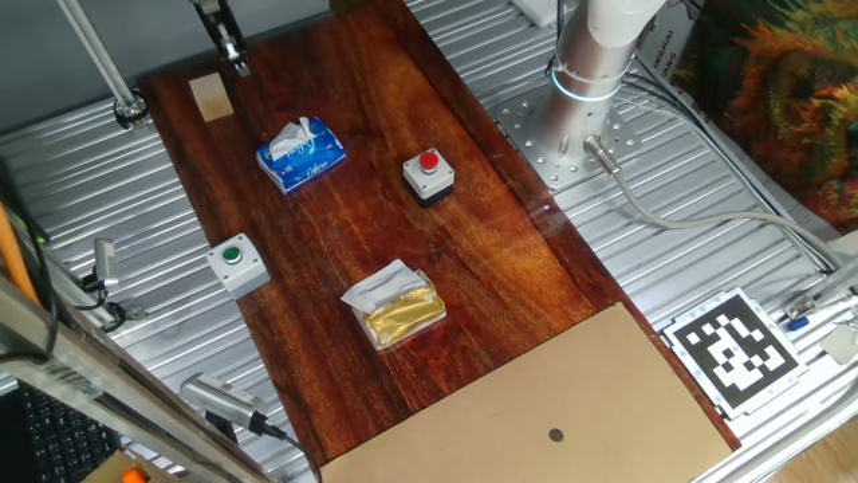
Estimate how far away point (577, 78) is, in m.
1.046
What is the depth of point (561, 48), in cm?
104.3
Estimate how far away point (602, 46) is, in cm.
97.2
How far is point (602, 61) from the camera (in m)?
1.000
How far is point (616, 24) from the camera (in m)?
0.928
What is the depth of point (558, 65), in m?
1.065
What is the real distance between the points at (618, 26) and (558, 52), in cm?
14.1
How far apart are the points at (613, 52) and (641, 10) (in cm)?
8.9
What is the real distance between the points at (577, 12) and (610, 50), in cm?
7.9
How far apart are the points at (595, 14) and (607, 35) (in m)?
0.051
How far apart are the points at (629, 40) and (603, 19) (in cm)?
7.7
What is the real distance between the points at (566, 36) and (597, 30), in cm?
8.1
